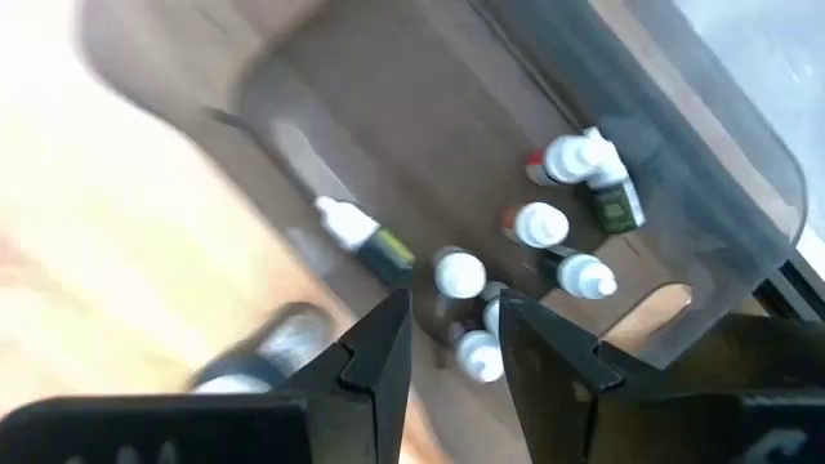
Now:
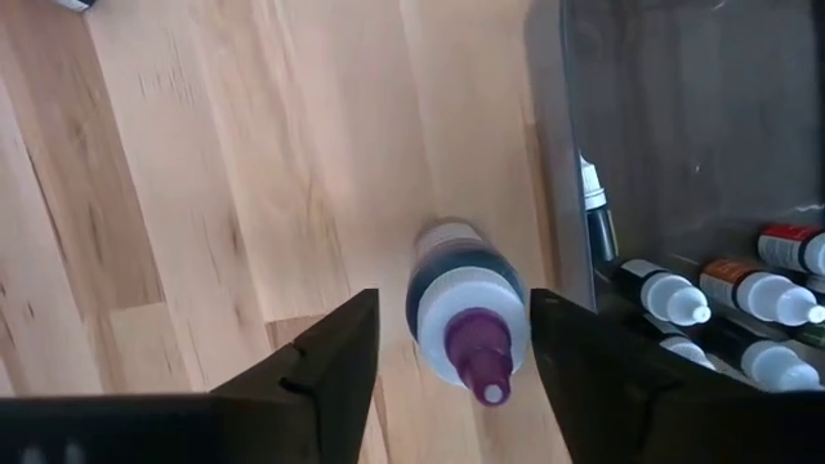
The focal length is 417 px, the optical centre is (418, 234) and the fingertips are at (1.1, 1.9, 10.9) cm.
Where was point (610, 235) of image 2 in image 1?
[391, 251]
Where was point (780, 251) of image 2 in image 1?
[540, 174]
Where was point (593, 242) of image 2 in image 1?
[382, 265]
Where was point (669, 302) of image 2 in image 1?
[457, 279]
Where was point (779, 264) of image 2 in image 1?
[547, 185]
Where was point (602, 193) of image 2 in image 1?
[371, 220]
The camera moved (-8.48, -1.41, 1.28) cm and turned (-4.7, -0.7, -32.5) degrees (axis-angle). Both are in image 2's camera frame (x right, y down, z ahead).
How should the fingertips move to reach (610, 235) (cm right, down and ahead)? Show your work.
Same point in image 1: (391, 251)
Lens distortion: small
Without the rotation = (391, 251) rotated by (4.7, 0.7, 32.5) degrees = (400, 203)
Disparity in x = 400 - 610 = -210 px
Pixels from centre = 400 - 418 = -18 px
Depth = (focal length * move right - pixels from centre * move ahead) / disparity = (417 * (-8.48) - (-18) * 1.28) / (-210) = (-3536.16 - (-23.04)) / (-210) = -3513.12 / (-210) = 16.7 cm
Right of the camera = (x - centre x) * depth / focal length = (610 - 418) * 16.7 / 417 = 7.7 cm
Down from the camera = (y - centre y) * depth / focal length = (235 - 234) * 16.7 / 417 = 0.0 cm
From the fingertips = (right, down, depth) - fingertips = (7.7, 0.0, 16.7) - (1.1, 1.9, 10.9) = (6.6, -1.9, 5.8) cm
Would closing now pinch that exact spot? no
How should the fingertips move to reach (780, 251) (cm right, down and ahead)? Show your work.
Same point in image 1: (540, 174)
Lens distortion: small
Without the rotation = (540, 174) rotated by (4.7, 0.7, 32.5) degrees = (569, 218)
Disparity in x = 569 - 780 = -211 px
Pixels from centre = 569 - 418 = 151 px
Depth = (focal length * move right - pixels from centre * move ahead) / disparity = (417 * (-8.48) - 151 * 1.28) / (-211) = (-3536.16 - 193.28) / (-211) = -3729.44 / (-211) = 17.7 cm
Right of the camera: about 15.6 cm
Down from the camera: about 0.8 cm
From the fingertips = (right, down, depth) - fingertips = (15.6, 0.8, 17.7) - (1.1, 1.9, 10.9) = (14.5, -1.1, 6.8) cm
Would closing now pinch that exact spot? no
